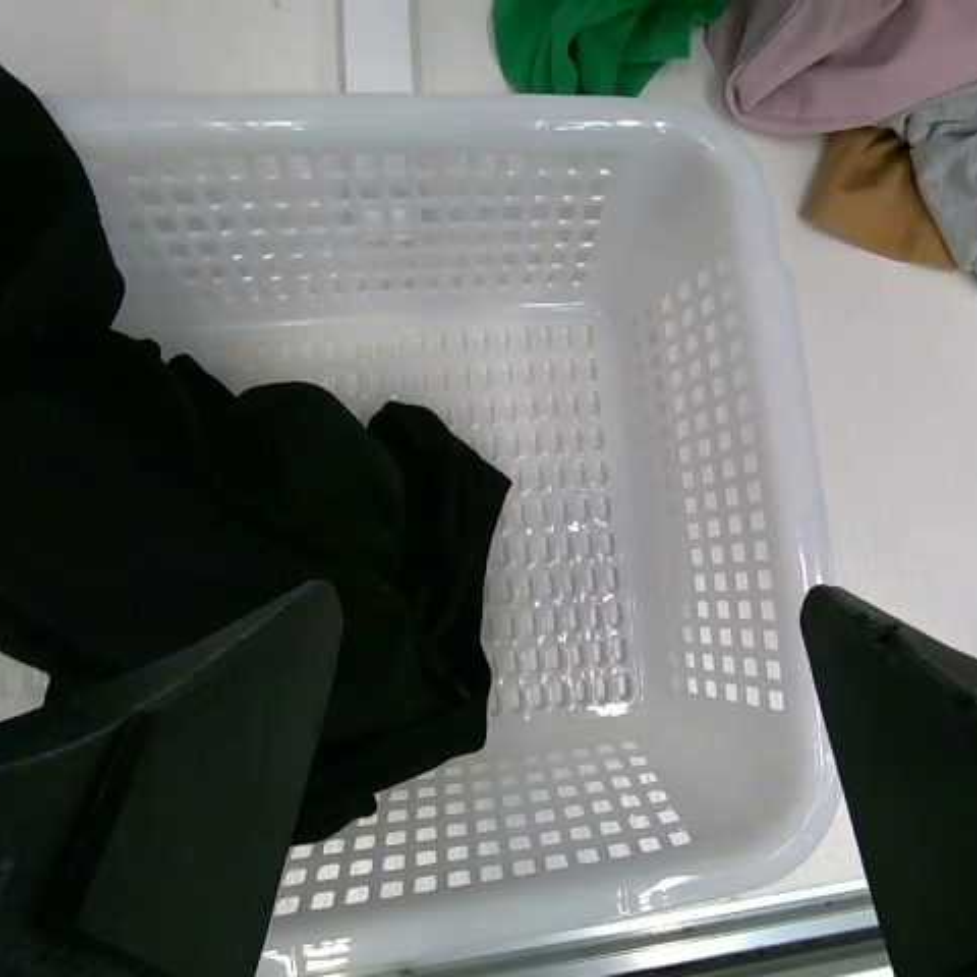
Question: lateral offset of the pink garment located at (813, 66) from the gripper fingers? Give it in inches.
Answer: Best guess: 4.1 inches right.

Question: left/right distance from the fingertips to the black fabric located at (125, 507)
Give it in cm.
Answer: From here, 14.1 centimetres left.

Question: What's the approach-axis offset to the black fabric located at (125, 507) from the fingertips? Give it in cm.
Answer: The black fabric located at (125, 507) is 7.2 centimetres ahead.

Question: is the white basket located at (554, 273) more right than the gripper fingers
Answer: No.

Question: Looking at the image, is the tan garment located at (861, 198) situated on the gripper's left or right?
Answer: Right for the tan garment located at (861, 198).

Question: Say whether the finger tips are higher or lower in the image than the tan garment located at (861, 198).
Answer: The finger tips are lower in the image.

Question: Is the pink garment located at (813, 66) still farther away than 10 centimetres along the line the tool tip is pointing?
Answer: Yes.

